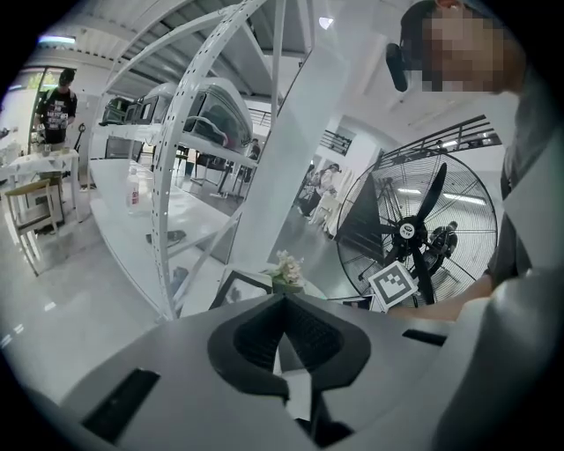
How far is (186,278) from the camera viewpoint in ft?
1.887

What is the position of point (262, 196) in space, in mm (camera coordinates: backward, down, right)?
(-675, -151, -102)

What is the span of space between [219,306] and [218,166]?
3.089 m

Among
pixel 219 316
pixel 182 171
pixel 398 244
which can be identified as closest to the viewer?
pixel 219 316

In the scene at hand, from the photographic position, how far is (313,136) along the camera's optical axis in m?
0.548

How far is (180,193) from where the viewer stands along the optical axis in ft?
2.979

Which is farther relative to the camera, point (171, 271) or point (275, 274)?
point (171, 271)

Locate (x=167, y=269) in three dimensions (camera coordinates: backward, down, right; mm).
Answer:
(-374, 153, -403)

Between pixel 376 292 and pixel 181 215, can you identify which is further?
pixel 181 215

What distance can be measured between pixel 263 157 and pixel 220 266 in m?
0.857

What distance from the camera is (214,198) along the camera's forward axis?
7.481 ft

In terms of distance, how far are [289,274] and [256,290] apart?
6.93 inches

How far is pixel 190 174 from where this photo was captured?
2.867m

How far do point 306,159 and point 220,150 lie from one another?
37.7 centimetres

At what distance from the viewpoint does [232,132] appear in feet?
1.399

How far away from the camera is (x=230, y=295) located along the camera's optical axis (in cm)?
26.1

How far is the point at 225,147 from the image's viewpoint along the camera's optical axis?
1.428ft

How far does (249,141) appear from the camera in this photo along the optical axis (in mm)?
612

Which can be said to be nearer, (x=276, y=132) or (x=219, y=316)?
(x=219, y=316)

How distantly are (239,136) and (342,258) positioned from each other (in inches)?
32.74

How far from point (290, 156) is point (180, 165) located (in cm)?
363.6

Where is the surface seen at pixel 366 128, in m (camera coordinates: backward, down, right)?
(-3.812, -3.667, 3.150)

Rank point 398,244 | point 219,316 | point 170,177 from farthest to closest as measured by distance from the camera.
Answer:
point 398,244 → point 170,177 → point 219,316
